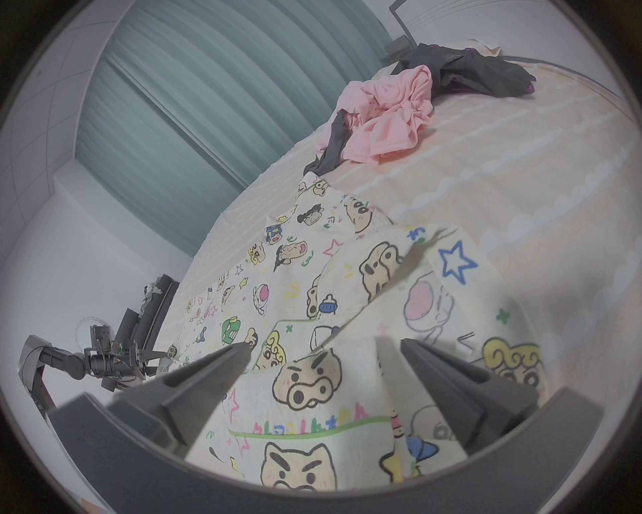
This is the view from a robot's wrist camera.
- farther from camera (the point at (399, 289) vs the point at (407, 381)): point at (399, 289)
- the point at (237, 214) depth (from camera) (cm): 75.9
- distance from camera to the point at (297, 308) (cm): 17.5
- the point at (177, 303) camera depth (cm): 64.2
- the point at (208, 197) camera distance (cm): 157.1
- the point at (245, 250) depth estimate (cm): 37.3
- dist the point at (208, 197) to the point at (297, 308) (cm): 193.1
